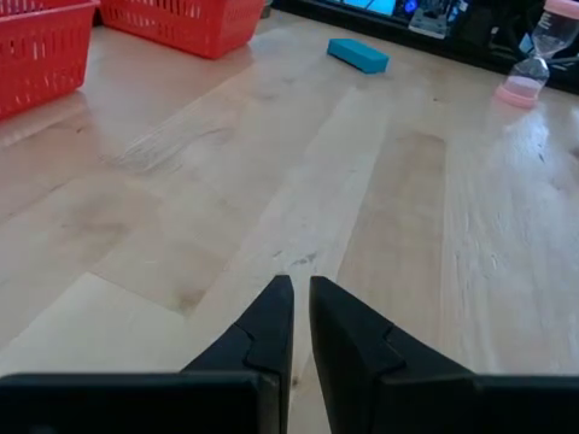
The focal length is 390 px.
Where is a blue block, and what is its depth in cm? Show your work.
Location: (350, 50)
Edge pixels: (330, 41), (385, 68)
Apparent size = √((385 − 330)² + (68 − 41)²) = 61 px
True size ≈ 6.9 cm
Depth = focal length × true size / apparent size = 390 × 6.9 / 61 = 44.1 cm
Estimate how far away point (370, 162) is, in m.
0.27
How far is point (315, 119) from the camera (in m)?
0.30
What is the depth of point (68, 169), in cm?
20.2
